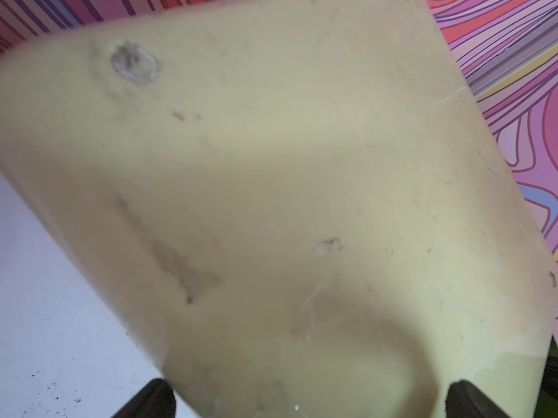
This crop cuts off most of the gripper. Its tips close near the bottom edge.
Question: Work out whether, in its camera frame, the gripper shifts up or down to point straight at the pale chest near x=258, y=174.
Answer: Up.

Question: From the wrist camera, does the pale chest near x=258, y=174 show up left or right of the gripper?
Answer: Left.

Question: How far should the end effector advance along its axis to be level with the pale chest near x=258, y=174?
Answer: 1.7 cm.

